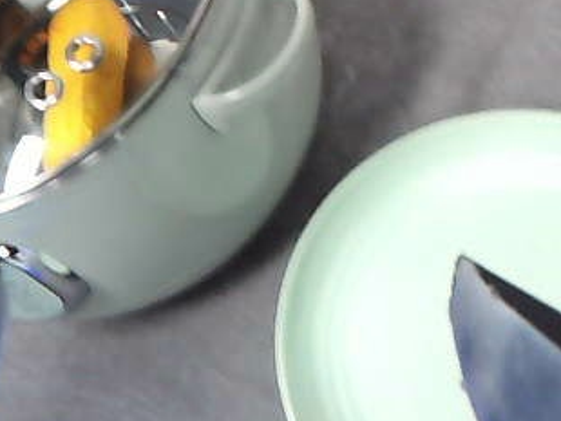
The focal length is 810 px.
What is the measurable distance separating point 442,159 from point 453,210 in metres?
0.03

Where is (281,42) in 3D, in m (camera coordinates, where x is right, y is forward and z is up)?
(0.001, 0.366, 0.076)

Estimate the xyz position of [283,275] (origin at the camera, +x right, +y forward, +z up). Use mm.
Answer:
(1, 432, -34)

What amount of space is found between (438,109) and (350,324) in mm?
127

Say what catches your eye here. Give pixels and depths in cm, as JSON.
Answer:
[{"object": "yellow-orange corn", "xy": [84, 73], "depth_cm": 41.4}]

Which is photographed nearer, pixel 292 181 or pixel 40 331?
pixel 292 181

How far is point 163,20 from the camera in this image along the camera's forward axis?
479 millimetres

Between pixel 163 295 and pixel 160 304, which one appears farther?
pixel 160 304

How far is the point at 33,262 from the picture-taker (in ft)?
1.19

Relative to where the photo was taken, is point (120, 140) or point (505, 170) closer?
point (120, 140)

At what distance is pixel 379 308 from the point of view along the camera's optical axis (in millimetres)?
400

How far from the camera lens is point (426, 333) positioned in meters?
0.39

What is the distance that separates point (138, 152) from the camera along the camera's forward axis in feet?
1.10

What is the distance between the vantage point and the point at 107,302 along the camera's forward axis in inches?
15.83

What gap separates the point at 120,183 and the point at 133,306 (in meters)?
0.09

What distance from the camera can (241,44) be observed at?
35.0 centimetres

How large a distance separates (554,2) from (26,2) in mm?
305

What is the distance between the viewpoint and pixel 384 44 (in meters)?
0.47
